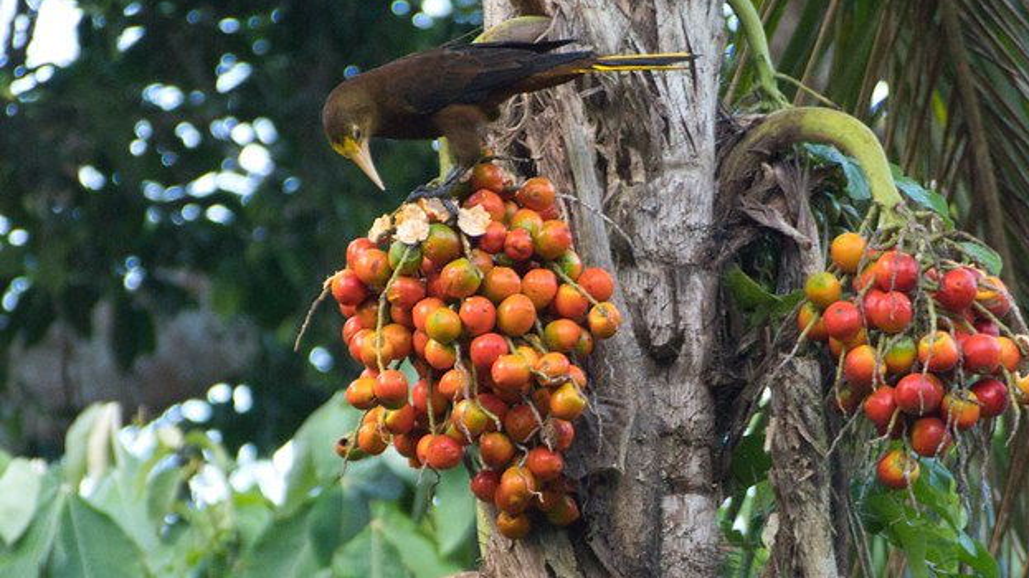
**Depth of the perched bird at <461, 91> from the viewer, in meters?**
2.68 meters

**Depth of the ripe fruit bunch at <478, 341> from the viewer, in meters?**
2.51 meters

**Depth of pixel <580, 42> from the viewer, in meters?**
2.68 meters

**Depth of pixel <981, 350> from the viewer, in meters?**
2.57 meters

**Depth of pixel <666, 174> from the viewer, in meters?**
2.72 meters

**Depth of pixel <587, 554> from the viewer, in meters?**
2.61 meters

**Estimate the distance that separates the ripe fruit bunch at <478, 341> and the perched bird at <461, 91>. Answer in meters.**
0.30 meters

